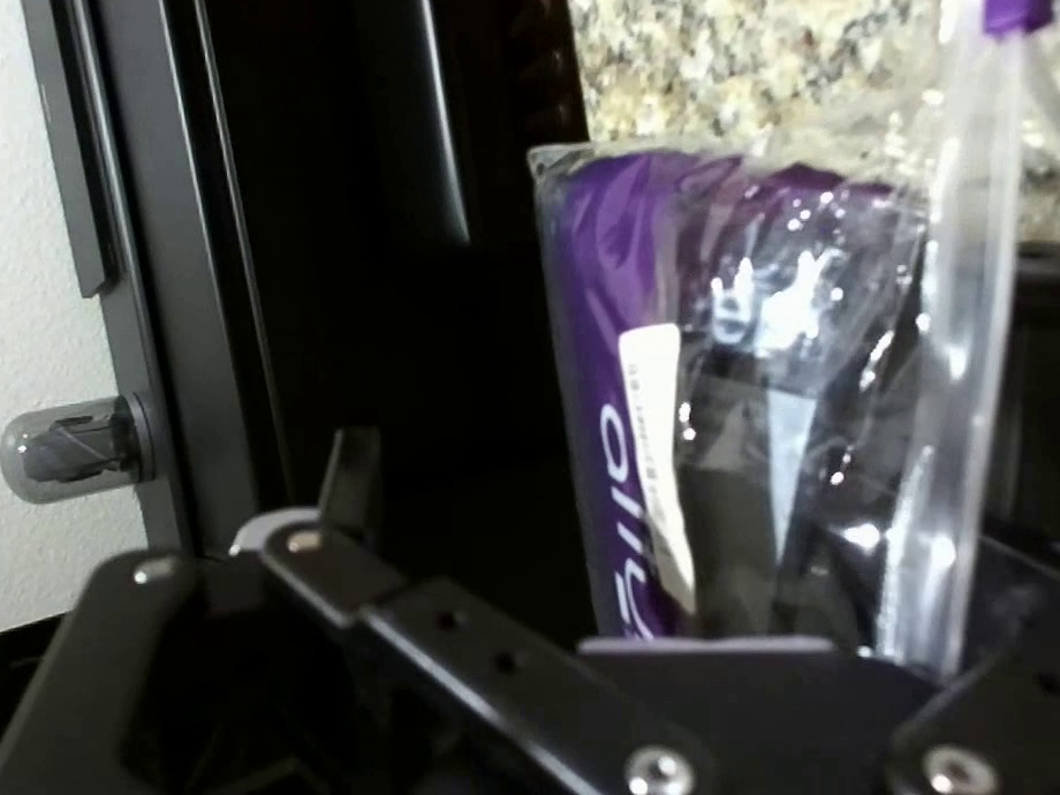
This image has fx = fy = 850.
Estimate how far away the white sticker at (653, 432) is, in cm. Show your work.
True span ≈ 5.5 cm
Endpoints: (647, 326), (664, 588)
Span in pixels = √((664 - 647)² + (588 - 326)²) = 263 px
Distance from the camera = focal length × true span / span in pixels = 850 × 5.5 / 263 = 17.8 cm
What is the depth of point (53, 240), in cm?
121.6
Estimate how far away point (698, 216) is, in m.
0.15
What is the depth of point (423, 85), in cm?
98.0
